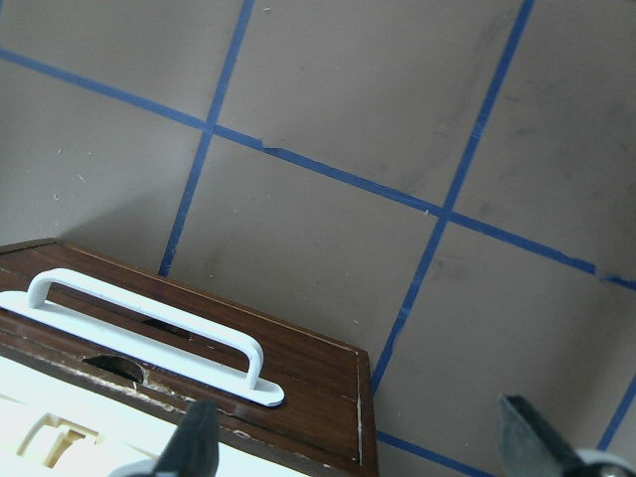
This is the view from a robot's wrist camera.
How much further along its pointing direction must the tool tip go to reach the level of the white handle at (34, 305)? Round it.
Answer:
The white handle at (34, 305) is 15 cm ahead.
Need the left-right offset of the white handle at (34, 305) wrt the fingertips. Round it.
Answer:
Maybe 21 cm left.
